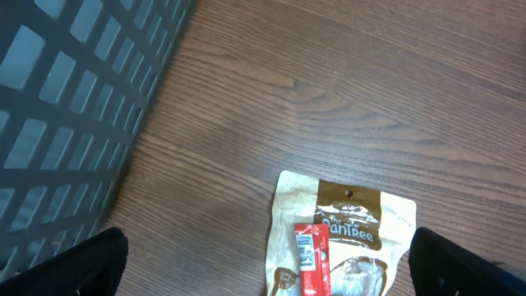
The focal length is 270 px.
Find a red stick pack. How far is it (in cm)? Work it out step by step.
Location: (311, 233)
Edges: (300, 260), (328, 259)
Size in the image = sqrt((328 - 300)^2 + (260 - 259)^2) = 28 px
True size ≈ 2.7 cm
Distance = focal length * true size / size in the image = 270 * 2.7 / 28 = 26.0 cm
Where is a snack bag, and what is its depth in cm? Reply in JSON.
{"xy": [370, 217], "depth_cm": 27.7}
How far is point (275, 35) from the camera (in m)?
0.317
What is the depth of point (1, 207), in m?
0.135
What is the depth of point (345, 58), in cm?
31.6
